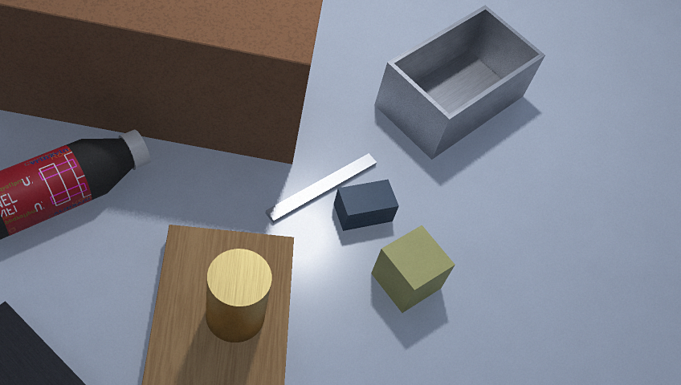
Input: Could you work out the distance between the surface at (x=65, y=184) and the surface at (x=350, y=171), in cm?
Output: 23.4 cm
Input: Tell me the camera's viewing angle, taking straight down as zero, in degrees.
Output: 35 deg
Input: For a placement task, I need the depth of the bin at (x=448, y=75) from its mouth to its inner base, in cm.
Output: 5.4 cm
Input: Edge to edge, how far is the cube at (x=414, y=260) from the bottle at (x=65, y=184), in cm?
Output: 19.8 cm
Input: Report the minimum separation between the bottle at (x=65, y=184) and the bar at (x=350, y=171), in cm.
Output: 10.1 cm
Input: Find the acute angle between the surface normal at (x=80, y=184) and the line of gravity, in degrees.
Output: 57 deg
